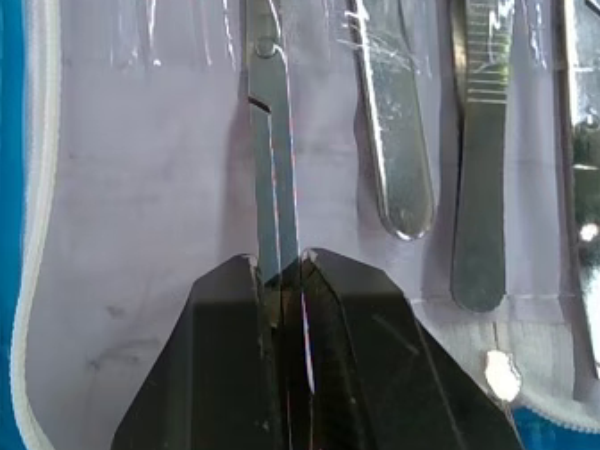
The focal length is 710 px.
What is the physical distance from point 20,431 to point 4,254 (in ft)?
0.085

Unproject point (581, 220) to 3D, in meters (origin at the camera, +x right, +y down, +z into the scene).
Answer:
(0.052, -0.001, 0.136)

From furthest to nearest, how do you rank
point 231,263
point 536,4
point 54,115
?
1. point 536,4
2. point 54,115
3. point 231,263

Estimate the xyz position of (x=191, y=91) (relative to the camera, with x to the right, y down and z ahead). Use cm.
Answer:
(-1.9, -2.4, 12.4)

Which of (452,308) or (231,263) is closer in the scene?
(231,263)

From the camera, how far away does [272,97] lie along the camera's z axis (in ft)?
0.402

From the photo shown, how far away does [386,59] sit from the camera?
0.431ft

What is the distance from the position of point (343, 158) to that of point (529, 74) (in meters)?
0.040

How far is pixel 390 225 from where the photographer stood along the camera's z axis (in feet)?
0.424

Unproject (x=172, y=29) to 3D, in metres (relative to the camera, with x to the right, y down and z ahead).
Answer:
(-0.023, -0.035, 0.124)

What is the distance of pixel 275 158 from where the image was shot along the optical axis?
11.6 cm

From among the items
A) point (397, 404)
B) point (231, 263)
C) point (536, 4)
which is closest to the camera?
point (397, 404)

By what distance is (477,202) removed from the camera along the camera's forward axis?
0.131 meters

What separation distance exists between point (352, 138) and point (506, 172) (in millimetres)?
30

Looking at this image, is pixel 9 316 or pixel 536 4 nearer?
pixel 9 316

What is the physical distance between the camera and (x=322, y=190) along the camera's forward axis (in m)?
0.127

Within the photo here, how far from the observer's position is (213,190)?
0.123 m

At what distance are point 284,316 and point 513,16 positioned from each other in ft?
0.257

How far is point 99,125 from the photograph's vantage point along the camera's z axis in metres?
0.121

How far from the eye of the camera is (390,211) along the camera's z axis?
0.129 m

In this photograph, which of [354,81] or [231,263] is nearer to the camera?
[231,263]

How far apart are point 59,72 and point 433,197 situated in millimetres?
70

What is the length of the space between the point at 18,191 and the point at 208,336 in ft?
0.159
